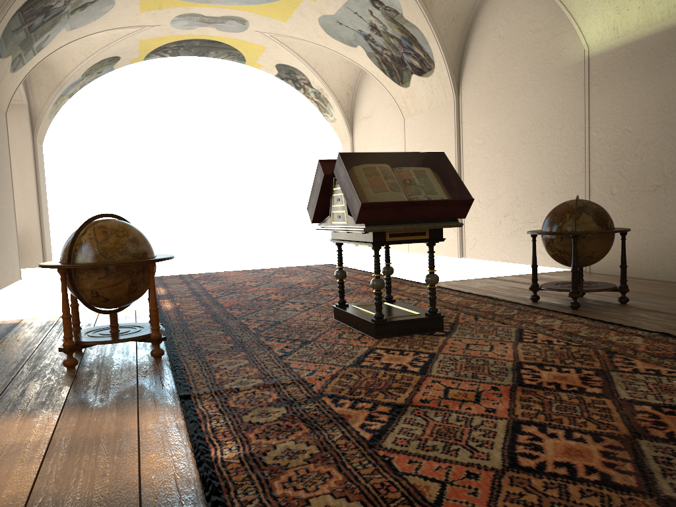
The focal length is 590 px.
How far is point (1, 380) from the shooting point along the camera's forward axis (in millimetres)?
5168

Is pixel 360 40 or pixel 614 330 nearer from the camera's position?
pixel 614 330

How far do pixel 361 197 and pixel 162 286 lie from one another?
7.33 metres

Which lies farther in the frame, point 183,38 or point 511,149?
point 183,38

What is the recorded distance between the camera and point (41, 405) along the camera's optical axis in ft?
14.5

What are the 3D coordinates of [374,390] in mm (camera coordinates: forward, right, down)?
(4328, 271, 926)

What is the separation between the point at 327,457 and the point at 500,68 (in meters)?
12.5

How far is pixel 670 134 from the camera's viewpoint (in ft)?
30.8

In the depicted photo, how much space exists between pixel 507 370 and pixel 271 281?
767cm

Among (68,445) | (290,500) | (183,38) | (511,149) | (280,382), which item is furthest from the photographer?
(183,38)

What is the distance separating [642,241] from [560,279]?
1465 mm

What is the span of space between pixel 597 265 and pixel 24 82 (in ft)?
56.9

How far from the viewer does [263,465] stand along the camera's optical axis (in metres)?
3.10

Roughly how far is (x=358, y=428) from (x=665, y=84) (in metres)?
8.68

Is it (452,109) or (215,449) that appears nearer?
(215,449)

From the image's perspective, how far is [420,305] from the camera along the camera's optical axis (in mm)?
8089

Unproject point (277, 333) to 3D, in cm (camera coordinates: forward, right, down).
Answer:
(657, -68, 77)

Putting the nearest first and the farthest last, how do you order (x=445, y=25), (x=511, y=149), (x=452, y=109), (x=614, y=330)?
(x=614, y=330) < (x=511, y=149) < (x=445, y=25) < (x=452, y=109)

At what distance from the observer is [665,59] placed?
369 inches

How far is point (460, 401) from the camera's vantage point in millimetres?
3993

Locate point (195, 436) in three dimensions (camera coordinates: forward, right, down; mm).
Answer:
(3569, -868, 1042)

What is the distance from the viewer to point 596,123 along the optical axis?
10835 mm

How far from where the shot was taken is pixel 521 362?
194 inches
